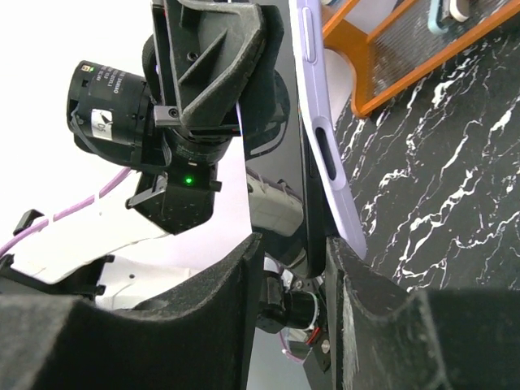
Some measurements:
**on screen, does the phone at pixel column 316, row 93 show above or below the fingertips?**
above

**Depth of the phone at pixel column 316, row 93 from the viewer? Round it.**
about 12 centimetres

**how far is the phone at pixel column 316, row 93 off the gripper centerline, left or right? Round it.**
right by 1 centimetre

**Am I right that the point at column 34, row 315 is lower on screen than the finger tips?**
yes

